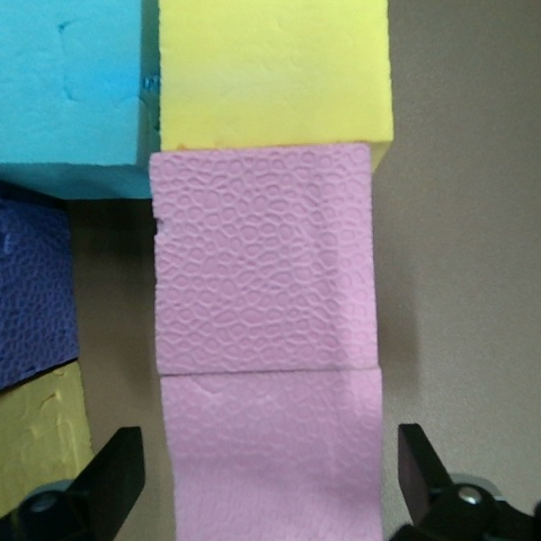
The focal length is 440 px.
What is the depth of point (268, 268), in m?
0.118
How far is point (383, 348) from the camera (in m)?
0.178
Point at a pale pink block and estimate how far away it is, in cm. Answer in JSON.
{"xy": [276, 450], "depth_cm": 11.9}
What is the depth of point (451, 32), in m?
0.176
